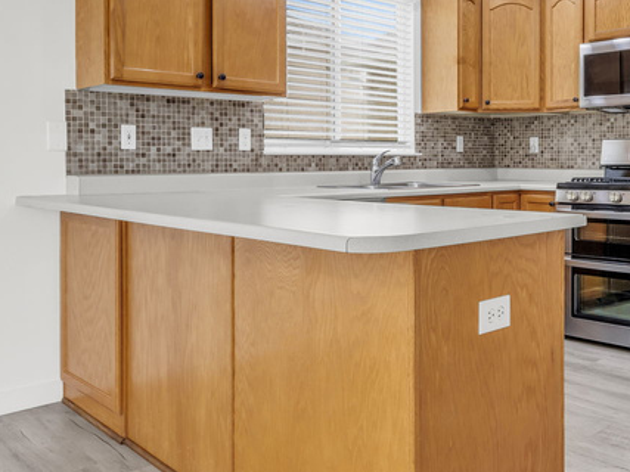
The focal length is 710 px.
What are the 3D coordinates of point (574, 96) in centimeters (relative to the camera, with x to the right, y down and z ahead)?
(171, -92, 445)

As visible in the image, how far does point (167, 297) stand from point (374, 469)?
102cm

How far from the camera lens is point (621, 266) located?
3.86m

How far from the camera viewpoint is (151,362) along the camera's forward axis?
251 cm

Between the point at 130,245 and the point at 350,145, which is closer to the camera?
the point at 130,245

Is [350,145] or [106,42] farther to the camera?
[350,145]

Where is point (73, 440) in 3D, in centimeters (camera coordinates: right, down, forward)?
(-90, 75, 282)

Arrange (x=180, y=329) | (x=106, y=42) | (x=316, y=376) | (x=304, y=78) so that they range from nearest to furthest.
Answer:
(x=316, y=376)
(x=180, y=329)
(x=106, y=42)
(x=304, y=78)

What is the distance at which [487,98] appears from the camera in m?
4.77

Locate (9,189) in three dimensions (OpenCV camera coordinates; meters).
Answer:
(-1.27, -0.21, 3.07)

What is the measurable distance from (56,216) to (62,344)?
563 millimetres

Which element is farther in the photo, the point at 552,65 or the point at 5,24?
the point at 552,65

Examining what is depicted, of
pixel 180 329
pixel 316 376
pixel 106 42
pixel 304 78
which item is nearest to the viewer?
pixel 316 376

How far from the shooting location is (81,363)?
121 inches

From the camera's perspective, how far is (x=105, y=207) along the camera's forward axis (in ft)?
8.33

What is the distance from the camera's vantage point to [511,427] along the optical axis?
179cm

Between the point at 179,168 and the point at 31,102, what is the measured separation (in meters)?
0.74

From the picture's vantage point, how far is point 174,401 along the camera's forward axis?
238cm

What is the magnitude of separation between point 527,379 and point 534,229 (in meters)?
0.41

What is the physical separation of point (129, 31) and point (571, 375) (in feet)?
8.54

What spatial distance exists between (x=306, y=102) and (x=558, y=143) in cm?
198

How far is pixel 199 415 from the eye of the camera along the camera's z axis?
225cm

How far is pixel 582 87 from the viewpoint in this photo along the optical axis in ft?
14.2
